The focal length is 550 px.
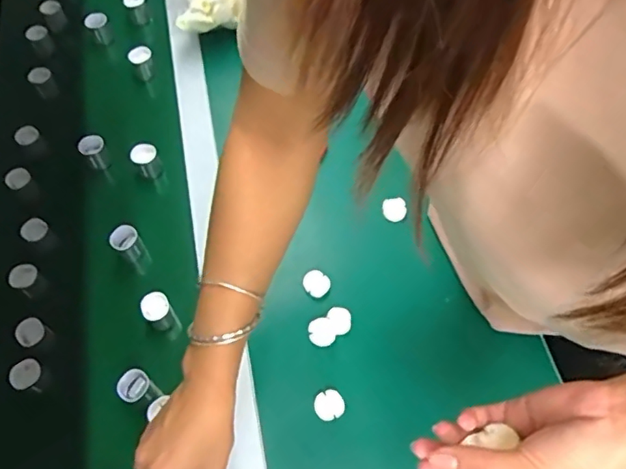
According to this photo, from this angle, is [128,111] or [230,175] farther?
[128,111]

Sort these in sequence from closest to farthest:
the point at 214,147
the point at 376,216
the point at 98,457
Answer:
the point at 98,457 → the point at 376,216 → the point at 214,147

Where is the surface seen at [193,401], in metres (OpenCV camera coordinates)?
(-0.095, 0.132, 0.427)

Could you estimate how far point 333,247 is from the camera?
609mm

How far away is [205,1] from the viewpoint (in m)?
0.718

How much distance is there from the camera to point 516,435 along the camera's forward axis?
1.244ft

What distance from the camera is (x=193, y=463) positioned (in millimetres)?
417

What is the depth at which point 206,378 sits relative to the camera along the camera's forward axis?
0.429m

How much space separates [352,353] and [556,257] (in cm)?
30.4

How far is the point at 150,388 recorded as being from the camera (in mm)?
542

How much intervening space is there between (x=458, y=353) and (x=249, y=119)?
0.340 metres

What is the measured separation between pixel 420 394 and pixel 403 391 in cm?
1.7

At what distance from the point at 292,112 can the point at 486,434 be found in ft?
0.846

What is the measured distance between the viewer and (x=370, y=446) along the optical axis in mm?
527

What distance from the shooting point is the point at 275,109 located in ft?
1.250

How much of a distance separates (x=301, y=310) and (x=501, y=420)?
0.246 m

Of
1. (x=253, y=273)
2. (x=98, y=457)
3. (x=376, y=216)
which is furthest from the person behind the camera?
(x=376, y=216)

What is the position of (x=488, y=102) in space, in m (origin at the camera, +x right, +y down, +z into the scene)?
(0.072, -0.054, 0.232)

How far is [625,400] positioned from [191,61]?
64.9 centimetres

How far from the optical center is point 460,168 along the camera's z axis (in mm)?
260

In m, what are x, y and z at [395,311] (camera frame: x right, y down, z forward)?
(0.087, 0.083, 0.596)

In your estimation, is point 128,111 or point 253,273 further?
point 128,111

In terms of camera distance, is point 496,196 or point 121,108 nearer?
point 496,196
